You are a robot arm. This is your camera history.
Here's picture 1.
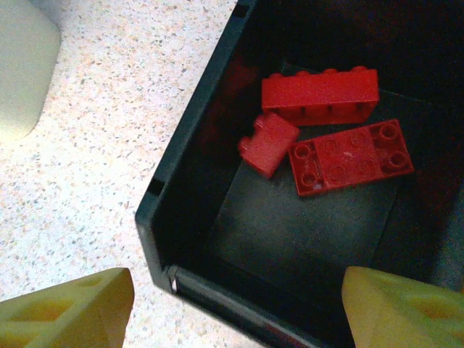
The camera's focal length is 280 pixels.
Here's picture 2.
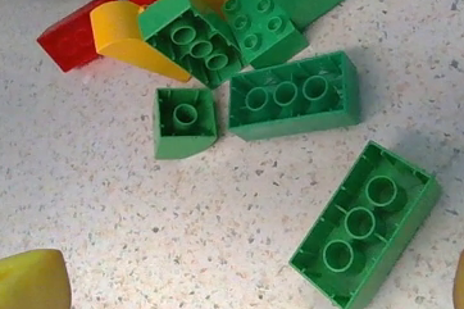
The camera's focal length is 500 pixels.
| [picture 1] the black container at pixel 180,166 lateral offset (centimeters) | left by 2.5 |
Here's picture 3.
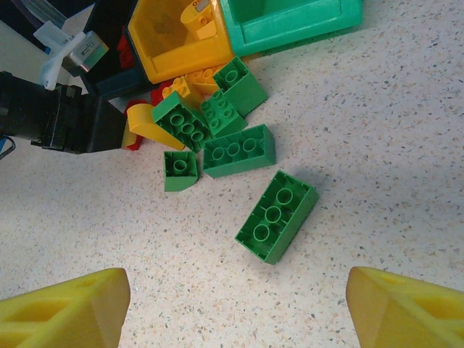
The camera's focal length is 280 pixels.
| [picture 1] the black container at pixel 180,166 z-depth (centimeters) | 12.6 |
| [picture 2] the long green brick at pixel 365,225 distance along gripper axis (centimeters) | 10.1 |
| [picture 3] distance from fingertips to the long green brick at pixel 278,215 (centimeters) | 13.5 |
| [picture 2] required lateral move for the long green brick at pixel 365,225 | right |
